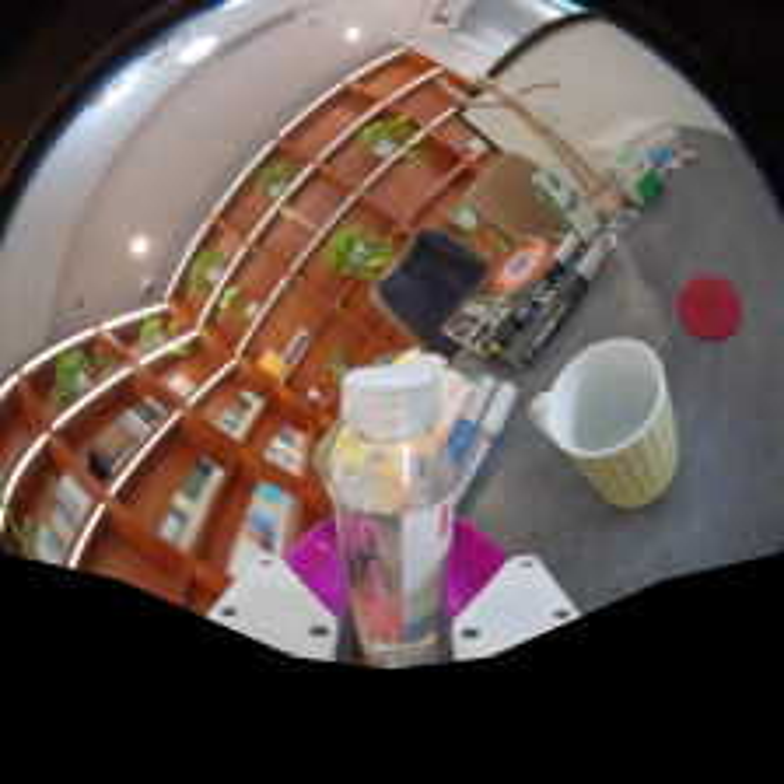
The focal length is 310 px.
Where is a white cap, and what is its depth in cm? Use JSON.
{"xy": [390, 397], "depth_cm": 8.7}
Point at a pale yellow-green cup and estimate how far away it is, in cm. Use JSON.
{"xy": [610, 411], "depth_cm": 17.3}
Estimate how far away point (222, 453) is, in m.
1.497
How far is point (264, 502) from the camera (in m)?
1.477
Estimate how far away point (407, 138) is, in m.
1.657
